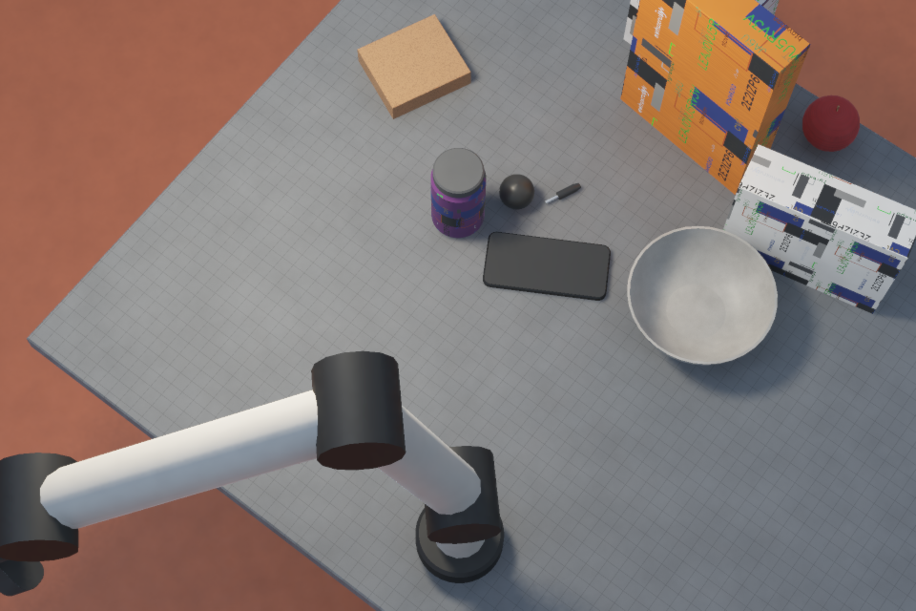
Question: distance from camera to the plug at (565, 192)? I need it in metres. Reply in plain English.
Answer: The depth is 1.96 m.

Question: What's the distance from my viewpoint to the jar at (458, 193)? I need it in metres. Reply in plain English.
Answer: The camera is 1.84 m from the jar at (458, 193).

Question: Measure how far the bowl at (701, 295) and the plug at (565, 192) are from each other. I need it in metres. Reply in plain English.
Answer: Roughly 0.21 m.

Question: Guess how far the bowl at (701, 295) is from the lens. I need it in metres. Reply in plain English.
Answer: The depth is 1.92 m.

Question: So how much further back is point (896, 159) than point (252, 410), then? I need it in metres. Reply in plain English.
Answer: Roughly 0.60 m.

